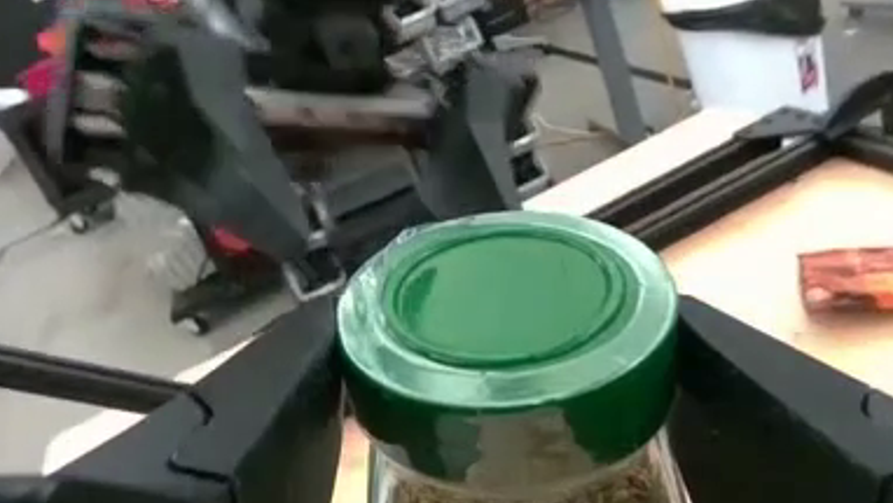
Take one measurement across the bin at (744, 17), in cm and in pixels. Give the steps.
True span ≈ 39.4 cm
Edge pixels: (676, 31), (823, 22)
Span in the image = sqrt((823 - 676)^2 + (31 - 22)^2) = 147 px
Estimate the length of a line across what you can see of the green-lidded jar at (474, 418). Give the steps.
True span ≈ 3.5 cm
Edge pixels: (363, 425), (667, 408)
Span in the image = sqrt((667 - 363)^2 + (425 - 408)^2) = 304 px
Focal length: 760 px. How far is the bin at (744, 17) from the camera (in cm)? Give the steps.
Depth = focal length * true span / span in the image = 760 * 39.4 / 147 = 203.7 cm
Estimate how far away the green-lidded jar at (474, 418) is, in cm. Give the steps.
Depth = focal length * true span / span in the image = 760 * 3.5 / 304 = 8.8 cm
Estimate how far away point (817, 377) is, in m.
0.077
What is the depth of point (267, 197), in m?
0.213
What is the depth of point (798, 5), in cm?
195.1
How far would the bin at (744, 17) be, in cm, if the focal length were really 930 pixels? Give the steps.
Depth = focal length * true span / span in the image = 930 * 39.4 / 147 = 249.3 cm
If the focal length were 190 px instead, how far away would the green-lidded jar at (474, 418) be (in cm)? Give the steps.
Depth = focal length * true span / span in the image = 190 * 3.5 / 304 = 2.2 cm
